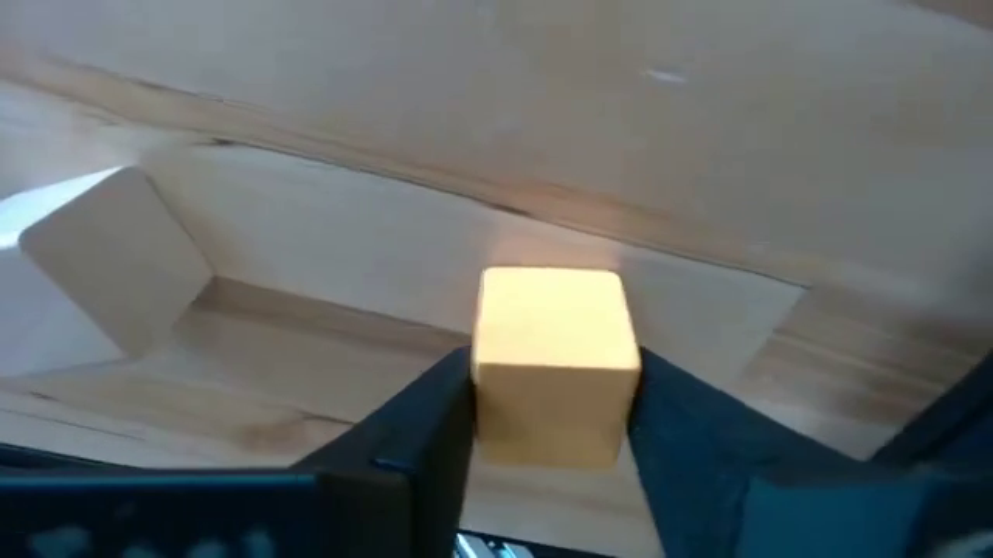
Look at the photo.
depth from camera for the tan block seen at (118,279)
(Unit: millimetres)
93 millimetres
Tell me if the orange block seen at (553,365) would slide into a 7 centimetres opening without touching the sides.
yes
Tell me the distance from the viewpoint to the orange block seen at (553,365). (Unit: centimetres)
8.8 centimetres
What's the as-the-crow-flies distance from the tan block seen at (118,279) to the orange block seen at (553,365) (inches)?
3.2 inches
